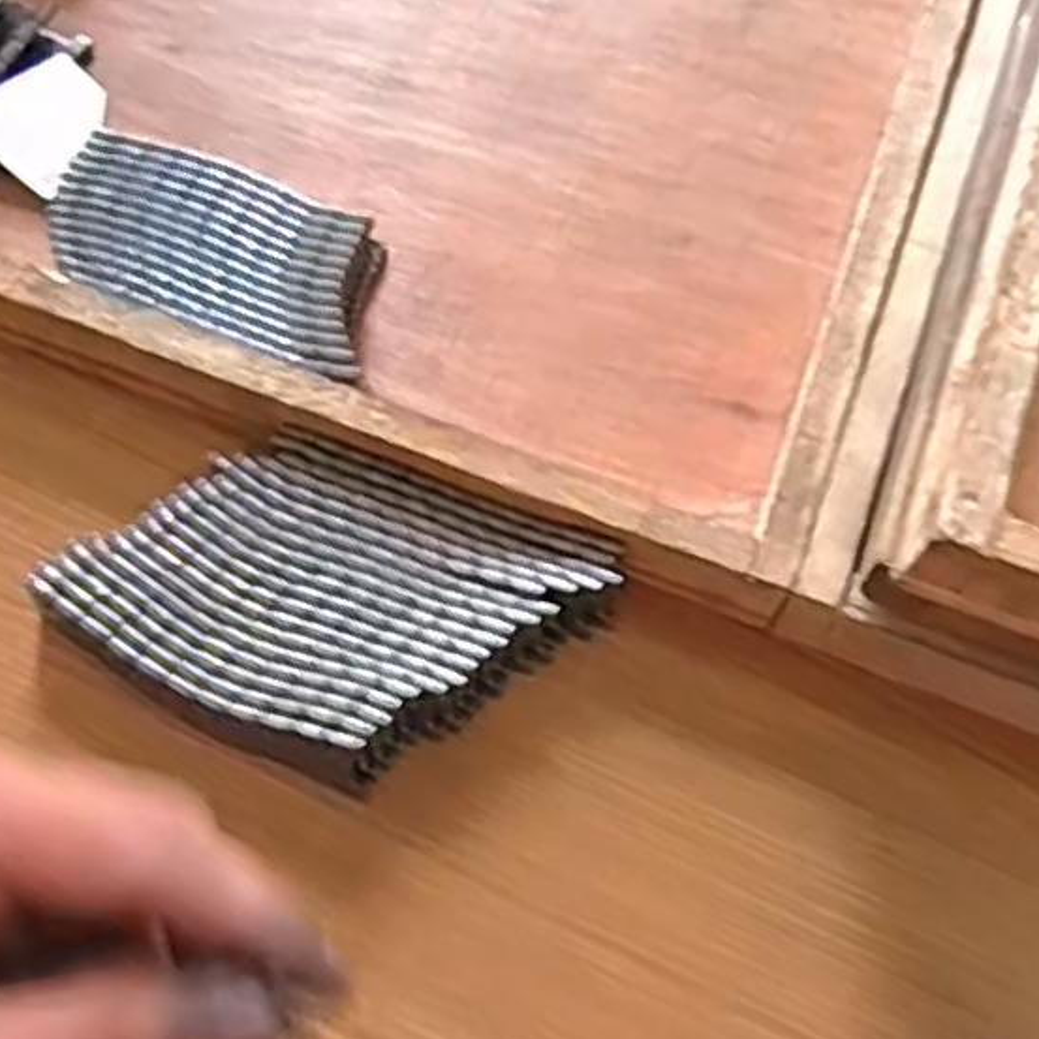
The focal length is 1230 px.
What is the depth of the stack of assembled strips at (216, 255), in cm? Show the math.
Edges: (57, 188), (370, 304)
Physical size ≈ 8.8 cm
Apparent size = √((370 − 57)² + (304 − 188)²) = 334 px
Depth = focal length × physical size ÷ apparent size = 1230 × 8.8 ÷ 334 = 32.4 cm
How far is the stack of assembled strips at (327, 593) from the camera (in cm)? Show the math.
Edges: (30, 593), (624, 571)
Physical size ≈ 14.2 cm
Apparent size = √((624 − 30)² + (593 − 571)²) = 594 px
Depth = focal length × physical size ÷ apparent size = 1230 × 14.2 ÷ 594 = 29.4 cm
